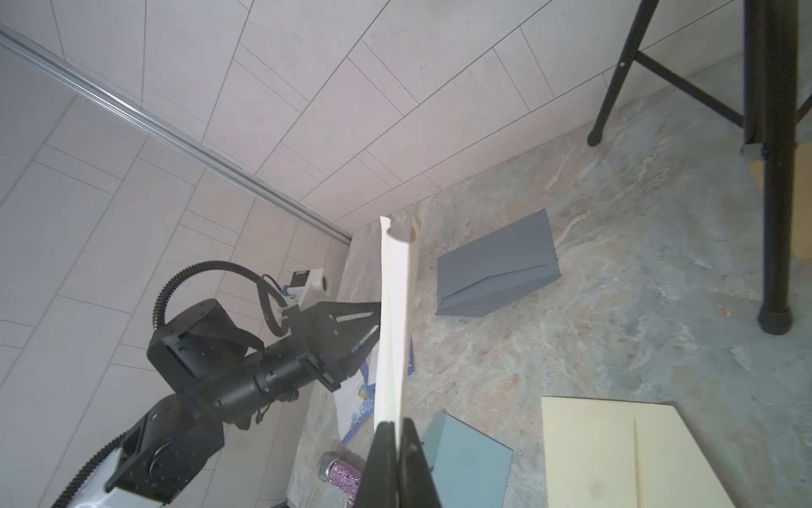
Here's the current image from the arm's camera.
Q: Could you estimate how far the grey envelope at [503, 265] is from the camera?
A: 487 mm
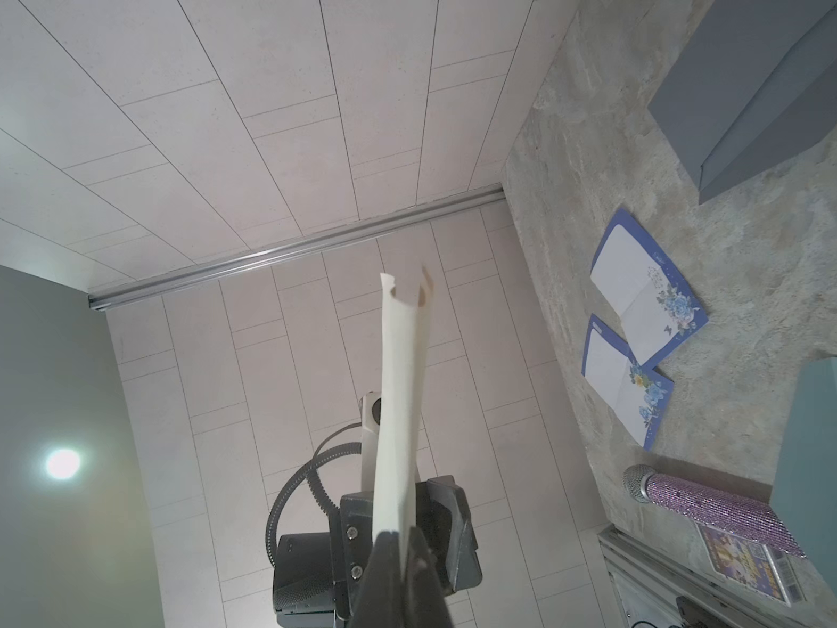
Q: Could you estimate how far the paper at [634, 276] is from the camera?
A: 475 mm
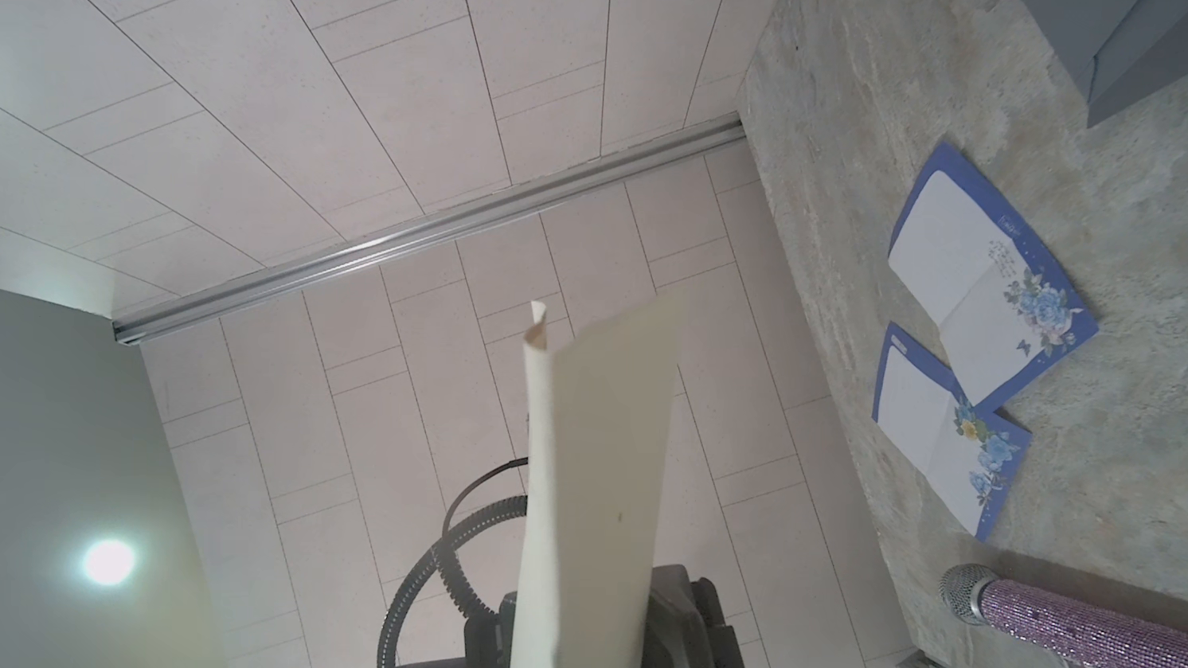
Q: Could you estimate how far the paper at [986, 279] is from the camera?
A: 412 mm
